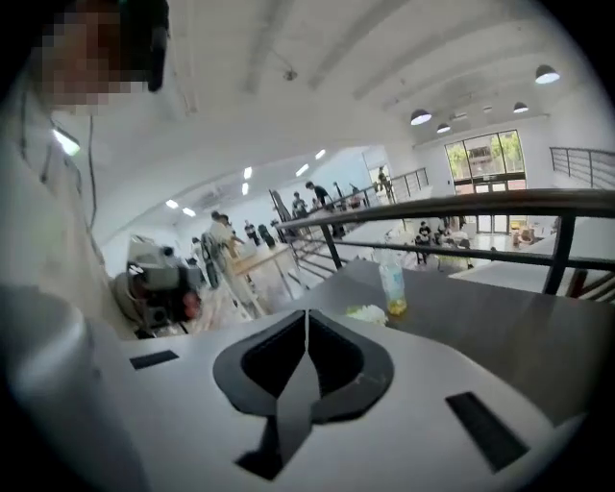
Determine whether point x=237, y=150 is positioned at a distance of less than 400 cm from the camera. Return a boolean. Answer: True
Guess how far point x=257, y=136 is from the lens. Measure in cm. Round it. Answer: Depth: 224 cm.
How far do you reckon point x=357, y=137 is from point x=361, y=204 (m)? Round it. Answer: Best guess: 1.88 m.
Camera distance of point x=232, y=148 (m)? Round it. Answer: Maybe 2.08 m.
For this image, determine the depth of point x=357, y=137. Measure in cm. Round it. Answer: The depth is 335 cm.
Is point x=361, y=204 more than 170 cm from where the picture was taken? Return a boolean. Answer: True
